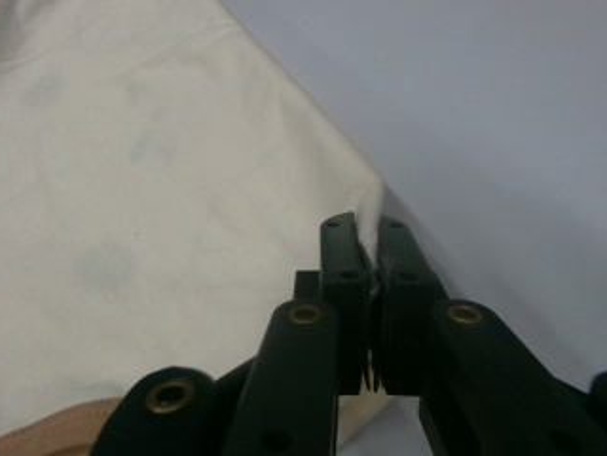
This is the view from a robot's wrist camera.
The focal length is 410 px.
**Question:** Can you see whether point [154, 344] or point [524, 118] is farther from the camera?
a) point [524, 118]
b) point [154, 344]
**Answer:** a) point [524, 118]

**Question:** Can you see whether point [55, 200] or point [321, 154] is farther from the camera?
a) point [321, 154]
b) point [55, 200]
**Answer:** b) point [55, 200]

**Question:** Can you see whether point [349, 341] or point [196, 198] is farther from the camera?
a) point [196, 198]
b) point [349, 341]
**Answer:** a) point [196, 198]

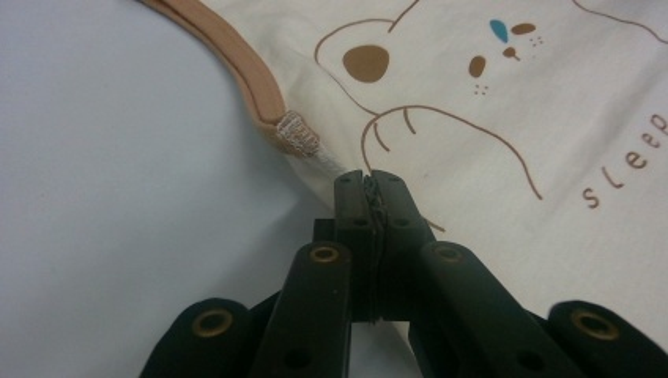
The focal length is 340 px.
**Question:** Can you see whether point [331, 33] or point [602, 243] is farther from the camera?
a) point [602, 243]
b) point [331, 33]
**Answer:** b) point [331, 33]

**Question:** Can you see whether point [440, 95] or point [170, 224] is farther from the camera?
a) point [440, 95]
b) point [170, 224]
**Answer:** a) point [440, 95]

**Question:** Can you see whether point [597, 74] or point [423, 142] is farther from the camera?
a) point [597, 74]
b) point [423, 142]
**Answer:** a) point [597, 74]

